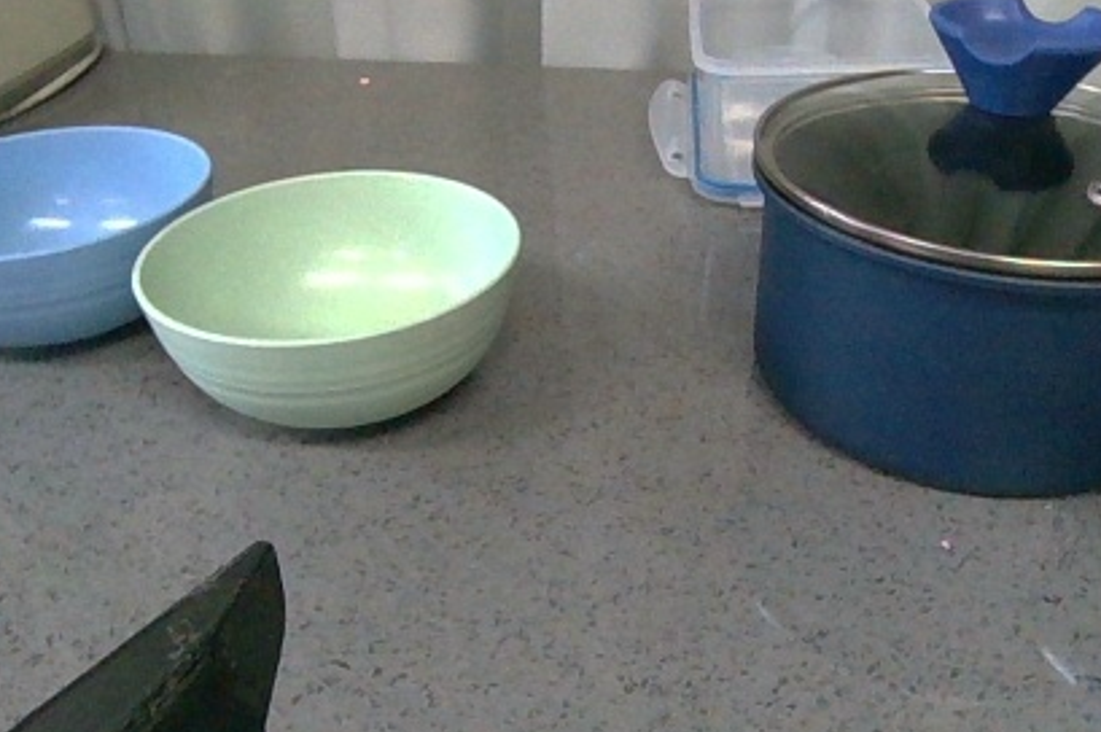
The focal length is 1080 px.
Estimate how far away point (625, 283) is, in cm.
48.7
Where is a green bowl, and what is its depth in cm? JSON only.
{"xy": [324, 300], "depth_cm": 44.3}
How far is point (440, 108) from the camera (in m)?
0.695
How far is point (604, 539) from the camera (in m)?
0.341
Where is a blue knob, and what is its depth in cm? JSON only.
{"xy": [1018, 63], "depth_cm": 33.7}
